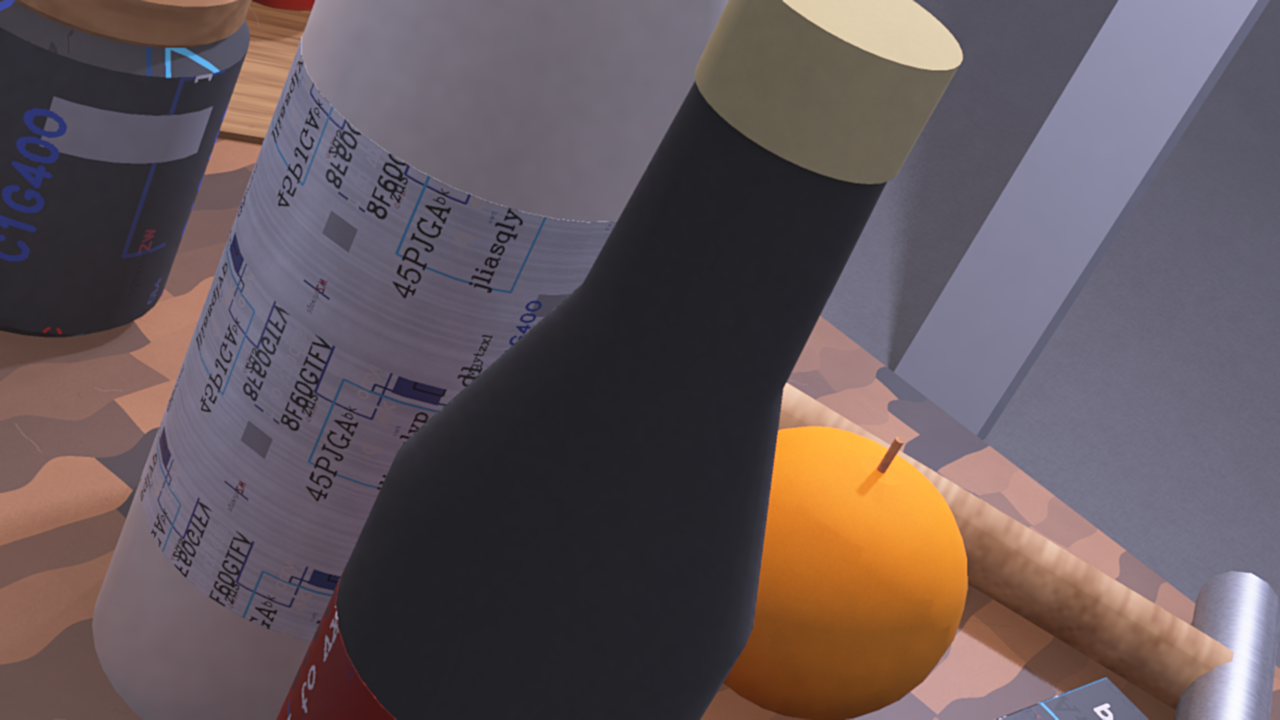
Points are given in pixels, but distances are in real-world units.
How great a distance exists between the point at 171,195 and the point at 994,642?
10.85 inches

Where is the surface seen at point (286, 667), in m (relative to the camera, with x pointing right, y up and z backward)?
(-0.074, -0.064, -0.391)

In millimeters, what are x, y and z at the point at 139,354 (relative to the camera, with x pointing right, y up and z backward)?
(-136, 1, -509)

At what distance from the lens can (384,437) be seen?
360 millimetres

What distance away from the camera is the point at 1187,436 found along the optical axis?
228.3 centimetres

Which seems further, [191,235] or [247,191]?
[191,235]

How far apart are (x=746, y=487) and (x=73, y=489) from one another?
9.71 inches

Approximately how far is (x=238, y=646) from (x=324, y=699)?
0.113 metres

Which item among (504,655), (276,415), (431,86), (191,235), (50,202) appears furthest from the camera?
(191,235)

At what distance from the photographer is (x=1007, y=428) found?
209.9 cm

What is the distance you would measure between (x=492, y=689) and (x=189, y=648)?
5.96 inches

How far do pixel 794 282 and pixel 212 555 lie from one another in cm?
18.1

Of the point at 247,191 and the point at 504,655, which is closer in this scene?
the point at 504,655

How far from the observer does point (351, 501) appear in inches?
14.50

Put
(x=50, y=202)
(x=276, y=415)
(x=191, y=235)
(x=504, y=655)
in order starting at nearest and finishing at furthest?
1. (x=504, y=655)
2. (x=276, y=415)
3. (x=50, y=202)
4. (x=191, y=235)

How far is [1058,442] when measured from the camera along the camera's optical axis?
2.124 meters

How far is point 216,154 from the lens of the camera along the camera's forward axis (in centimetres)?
61.2

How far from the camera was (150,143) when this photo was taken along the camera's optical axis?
468mm

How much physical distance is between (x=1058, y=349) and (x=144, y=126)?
1.975 m

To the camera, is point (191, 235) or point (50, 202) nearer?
point (50, 202)

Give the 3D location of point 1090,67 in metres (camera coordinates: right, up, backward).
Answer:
(0.444, 0.288, -1.853)

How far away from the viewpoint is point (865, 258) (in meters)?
2.310

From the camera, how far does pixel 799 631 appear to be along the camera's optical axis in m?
0.458
